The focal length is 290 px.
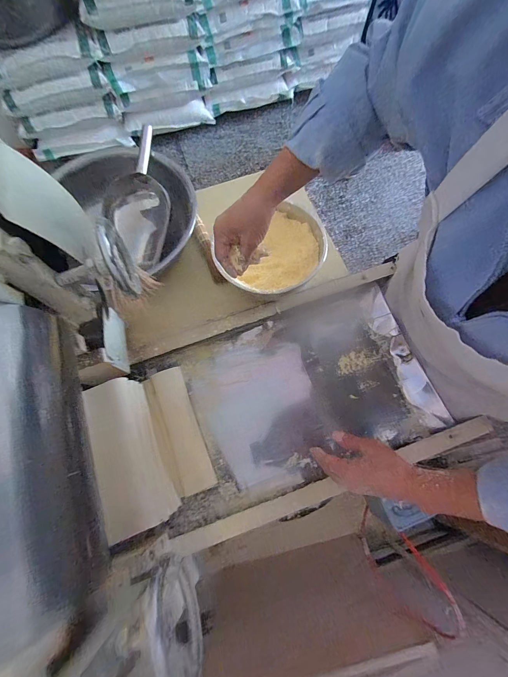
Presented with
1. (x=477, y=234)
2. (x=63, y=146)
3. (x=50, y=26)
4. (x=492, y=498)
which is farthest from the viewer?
(x=63, y=146)

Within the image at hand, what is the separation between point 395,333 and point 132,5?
1.588m

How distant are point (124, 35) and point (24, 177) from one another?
4.846ft

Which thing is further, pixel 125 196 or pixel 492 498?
pixel 125 196

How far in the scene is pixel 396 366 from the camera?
2.233ft

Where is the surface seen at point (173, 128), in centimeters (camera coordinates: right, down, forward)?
(-44.7, -115.4, 161.7)

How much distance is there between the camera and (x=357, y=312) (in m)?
0.732

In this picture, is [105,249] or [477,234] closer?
[477,234]

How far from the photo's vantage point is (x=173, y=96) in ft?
4.889

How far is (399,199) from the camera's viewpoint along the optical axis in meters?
1.496

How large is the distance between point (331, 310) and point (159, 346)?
0.425 m

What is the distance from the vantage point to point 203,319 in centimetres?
69.0

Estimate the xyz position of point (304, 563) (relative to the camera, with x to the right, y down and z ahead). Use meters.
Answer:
(0.166, 0.750, 0.959)

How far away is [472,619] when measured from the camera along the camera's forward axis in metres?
0.573

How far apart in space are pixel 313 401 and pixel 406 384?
0.700 ft

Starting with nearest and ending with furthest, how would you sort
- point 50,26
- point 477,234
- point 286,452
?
point 477,234
point 286,452
point 50,26

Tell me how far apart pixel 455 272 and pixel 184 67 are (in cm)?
176.7

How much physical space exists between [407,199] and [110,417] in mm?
1643

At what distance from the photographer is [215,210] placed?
0.792m

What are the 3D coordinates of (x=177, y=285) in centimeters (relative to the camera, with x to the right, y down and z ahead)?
(-19.0, -13.0, 72.6)

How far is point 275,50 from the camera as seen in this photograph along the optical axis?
4.838ft

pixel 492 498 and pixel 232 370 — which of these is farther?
pixel 232 370

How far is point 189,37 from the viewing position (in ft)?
4.266
